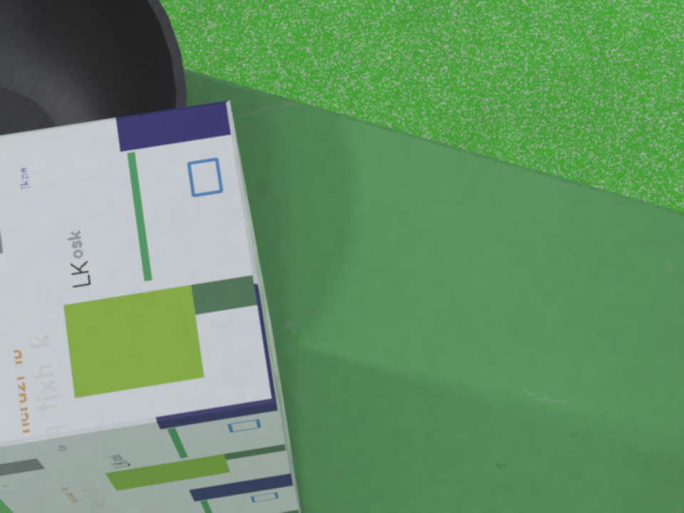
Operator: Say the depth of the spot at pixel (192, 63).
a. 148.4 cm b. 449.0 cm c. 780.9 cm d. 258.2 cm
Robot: a.
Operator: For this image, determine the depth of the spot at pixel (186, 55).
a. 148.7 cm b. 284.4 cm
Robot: a.
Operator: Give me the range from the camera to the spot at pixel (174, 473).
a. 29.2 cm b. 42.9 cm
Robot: b.
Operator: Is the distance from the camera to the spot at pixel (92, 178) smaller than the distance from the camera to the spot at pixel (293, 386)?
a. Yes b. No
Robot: a.
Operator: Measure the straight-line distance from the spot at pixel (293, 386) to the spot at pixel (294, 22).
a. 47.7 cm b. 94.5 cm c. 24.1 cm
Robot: b.
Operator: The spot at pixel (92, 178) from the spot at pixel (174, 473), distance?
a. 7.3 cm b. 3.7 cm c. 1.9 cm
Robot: a.
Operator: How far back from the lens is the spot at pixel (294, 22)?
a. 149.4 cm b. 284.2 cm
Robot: a.
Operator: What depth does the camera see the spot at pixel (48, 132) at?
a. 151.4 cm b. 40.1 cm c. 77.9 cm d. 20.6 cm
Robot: b.
